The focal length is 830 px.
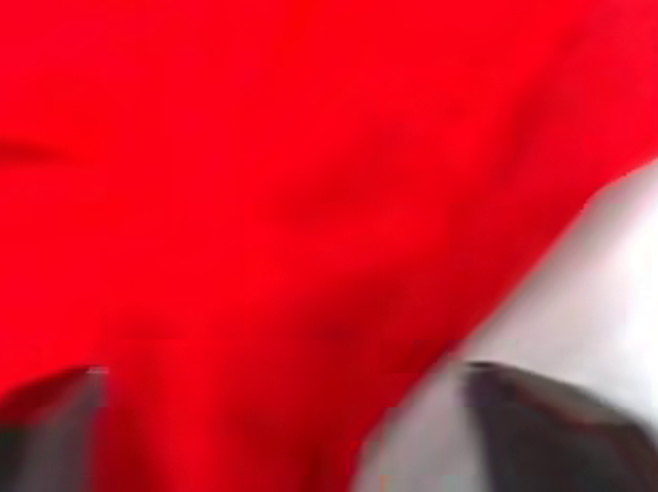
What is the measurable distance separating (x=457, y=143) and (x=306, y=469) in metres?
0.044

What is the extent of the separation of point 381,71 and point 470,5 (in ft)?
0.047

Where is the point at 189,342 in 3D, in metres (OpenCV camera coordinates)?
(-0.018, 0.012, 0.103)

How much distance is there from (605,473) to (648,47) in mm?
52

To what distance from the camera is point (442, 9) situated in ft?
0.369

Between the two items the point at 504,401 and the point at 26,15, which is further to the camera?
the point at 26,15

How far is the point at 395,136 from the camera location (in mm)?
107

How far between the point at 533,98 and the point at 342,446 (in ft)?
0.158

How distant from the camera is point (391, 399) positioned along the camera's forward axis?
101 mm

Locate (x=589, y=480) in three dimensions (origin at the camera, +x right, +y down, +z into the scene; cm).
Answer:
(2.2, 2.0, 7.2)

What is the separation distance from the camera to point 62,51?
0.384 ft

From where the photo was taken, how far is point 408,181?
10.4 centimetres

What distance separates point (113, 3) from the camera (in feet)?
0.402

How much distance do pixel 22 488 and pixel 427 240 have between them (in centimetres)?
5.5

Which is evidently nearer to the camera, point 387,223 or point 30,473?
point 30,473

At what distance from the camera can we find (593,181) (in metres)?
0.097

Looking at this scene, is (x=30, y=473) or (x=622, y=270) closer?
(x=30, y=473)

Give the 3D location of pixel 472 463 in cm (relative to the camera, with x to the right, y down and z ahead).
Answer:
(1.7, 2.6, 9.8)

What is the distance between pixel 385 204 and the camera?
104 mm

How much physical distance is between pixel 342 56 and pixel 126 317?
0.045 meters

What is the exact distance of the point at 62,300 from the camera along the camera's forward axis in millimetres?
110
